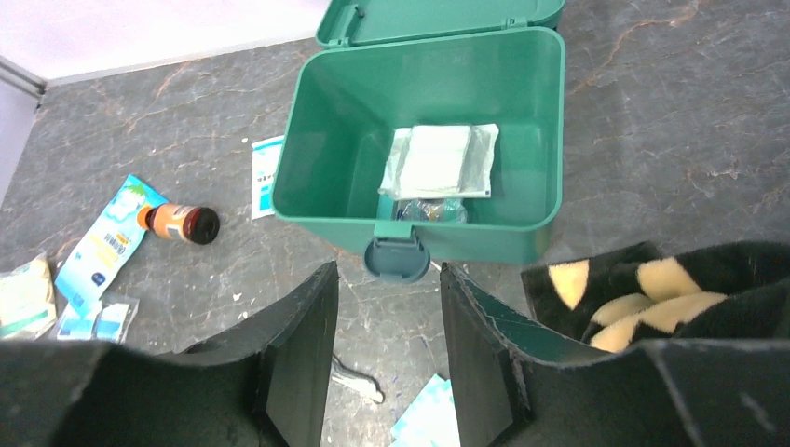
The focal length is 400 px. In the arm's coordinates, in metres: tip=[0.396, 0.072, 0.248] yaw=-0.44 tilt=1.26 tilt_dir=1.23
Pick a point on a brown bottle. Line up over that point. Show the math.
Brown bottle: at (182, 223)
Where the gripper would land: (472, 331)
Gap right in the image ≈ -0.308 m
Gap up in the image ≈ 0.124 m
Image right, in the arm's axes = (cos(yaw), sin(yaw)) = (cos(-0.44), sin(-0.44)) = (0.905, -0.426)
Image up, in the arm's axes = (-sin(yaw), cos(yaw)) = (0.426, 0.905)
Move = gap right × image right + gap up × image up = -0.308 × (0.905, -0.426) + 0.124 × (0.426, 0.905) = (-0.226, 0.243) m
New position = tip + move = (0.396, 0.072) + (-0.226, 0.243) = (0.170, 0.315) m
Distance to move = √((-0.226)² + 0.243²) = 0.332 m
Lined up before moving (within 0.02 m)? 0.332 ≥ 0.02, so no
